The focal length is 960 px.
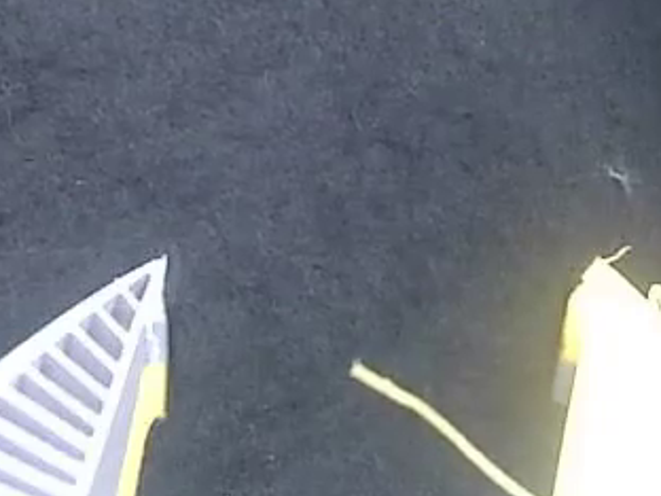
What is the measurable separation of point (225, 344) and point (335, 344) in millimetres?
29

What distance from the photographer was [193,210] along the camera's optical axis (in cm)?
23.7

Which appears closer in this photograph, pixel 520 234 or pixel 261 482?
pixel 261 482

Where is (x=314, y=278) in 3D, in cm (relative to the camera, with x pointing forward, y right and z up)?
(24.5, -0.4, -0.8)

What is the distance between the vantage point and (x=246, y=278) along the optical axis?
23.8 centimetres

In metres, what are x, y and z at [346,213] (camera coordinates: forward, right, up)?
(0.255, 0.004, 0.009)

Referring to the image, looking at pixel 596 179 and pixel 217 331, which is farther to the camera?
pixel 596 179

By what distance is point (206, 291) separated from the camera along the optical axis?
0.762 feet

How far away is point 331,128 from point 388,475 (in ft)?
0.296

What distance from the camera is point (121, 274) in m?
0.223

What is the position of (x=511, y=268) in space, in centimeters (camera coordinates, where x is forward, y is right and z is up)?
(27.2, 5.0, -0.5)

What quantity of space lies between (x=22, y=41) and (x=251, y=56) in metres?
0.061

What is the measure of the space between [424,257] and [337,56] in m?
0.062

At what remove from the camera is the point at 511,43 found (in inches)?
11.76

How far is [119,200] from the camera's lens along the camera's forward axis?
22.9 centimetres

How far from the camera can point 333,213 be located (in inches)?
9.96

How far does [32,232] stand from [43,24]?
54mm

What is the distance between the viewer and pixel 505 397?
25.9cm

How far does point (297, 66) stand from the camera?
263 millimetres

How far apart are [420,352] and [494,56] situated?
0.325 ft

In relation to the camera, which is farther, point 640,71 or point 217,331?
point 640,71
